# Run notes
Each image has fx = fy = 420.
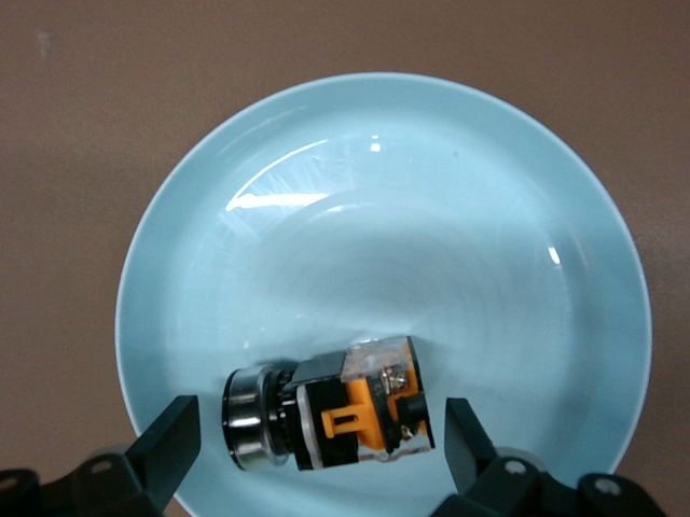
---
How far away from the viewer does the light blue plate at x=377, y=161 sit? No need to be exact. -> 15 cm
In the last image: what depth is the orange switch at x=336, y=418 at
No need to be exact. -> 13 cm
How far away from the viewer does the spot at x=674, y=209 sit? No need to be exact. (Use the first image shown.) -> 15 cm
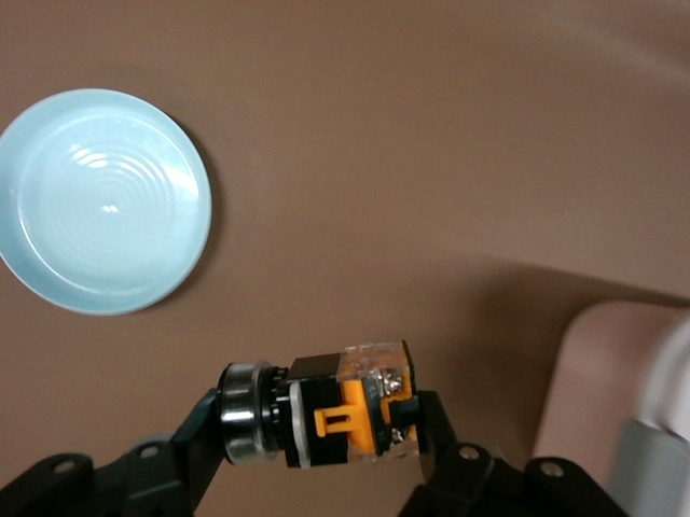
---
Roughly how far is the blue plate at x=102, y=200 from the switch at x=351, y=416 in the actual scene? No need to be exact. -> 32 cm
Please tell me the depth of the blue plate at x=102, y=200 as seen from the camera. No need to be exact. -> 35 cm
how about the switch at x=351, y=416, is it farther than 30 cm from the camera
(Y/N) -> N
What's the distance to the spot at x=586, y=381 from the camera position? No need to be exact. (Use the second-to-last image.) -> 15 cm
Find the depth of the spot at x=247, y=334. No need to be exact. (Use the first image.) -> 16 cm
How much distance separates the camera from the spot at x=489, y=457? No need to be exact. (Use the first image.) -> 12 cm
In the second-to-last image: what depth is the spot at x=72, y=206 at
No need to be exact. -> 16 cm
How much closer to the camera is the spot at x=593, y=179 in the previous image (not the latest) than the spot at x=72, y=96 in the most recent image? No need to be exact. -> 20 cm
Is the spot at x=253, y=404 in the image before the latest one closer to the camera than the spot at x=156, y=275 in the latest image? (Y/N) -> Y
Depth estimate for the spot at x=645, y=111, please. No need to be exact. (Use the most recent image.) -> 37 cm
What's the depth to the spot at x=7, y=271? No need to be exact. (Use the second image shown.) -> 36 cm
